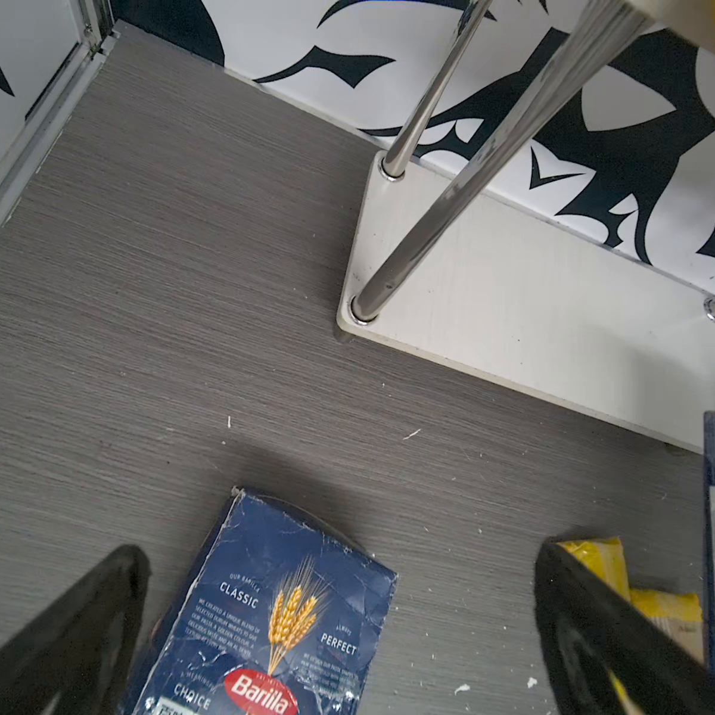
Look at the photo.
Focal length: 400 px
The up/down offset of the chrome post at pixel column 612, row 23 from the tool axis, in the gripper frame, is 0.117 metres up.
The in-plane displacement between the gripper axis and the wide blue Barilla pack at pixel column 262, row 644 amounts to 0.045 metres left and 0.195 metres down.
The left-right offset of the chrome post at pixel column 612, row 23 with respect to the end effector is 0.091 metres right.
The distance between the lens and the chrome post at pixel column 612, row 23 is 0.130 metres.
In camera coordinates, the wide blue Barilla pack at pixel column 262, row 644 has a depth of 0.262 metres.
